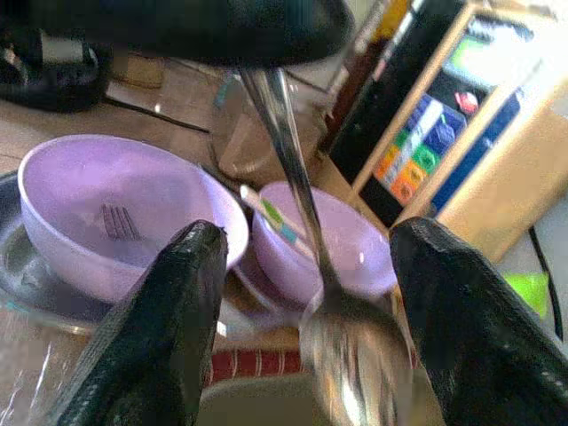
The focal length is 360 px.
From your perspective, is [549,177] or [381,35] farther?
[381,35]

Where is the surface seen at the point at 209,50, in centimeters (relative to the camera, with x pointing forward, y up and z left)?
(8.6, 3.8, 1.8)

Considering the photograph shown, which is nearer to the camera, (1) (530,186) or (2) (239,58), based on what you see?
(2) (239,58)

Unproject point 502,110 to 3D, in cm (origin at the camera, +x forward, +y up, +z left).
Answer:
(30.0, 8.3, -18.7)

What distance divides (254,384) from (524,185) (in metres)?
0.29

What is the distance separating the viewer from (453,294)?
69mm

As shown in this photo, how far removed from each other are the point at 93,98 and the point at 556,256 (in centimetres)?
55.6

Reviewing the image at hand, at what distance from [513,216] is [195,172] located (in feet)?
1.01

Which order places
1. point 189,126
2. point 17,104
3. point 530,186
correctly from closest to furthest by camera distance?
point 530,186 < point 17,104 < point 189,126

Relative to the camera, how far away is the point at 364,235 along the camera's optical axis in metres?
0.37

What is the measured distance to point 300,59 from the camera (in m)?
0.09

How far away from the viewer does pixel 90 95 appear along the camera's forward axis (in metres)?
0.41

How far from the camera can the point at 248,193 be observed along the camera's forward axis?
279mm

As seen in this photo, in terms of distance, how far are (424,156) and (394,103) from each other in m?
0.09

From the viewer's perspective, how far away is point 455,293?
6.8 cm

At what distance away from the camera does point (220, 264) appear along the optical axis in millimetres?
94

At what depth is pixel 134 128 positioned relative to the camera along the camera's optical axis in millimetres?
465

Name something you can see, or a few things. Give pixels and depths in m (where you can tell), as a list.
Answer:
- lilac plastic bowls (106, 200): 0.257 m
- shiny metal spoon (342, 342)
